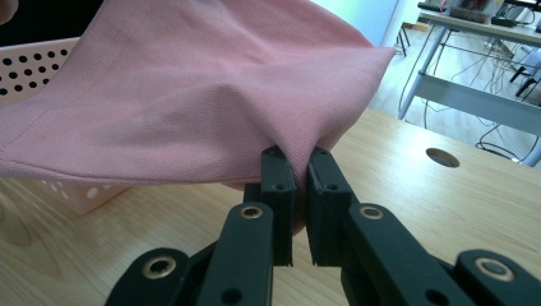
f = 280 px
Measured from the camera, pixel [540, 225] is 33.5 cm away.
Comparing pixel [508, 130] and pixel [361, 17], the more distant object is pixel [508, 130].
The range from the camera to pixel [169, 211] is 26.4 cm.
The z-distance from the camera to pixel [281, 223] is 7.6 cm.
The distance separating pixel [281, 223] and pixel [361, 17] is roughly 178.8 cm.
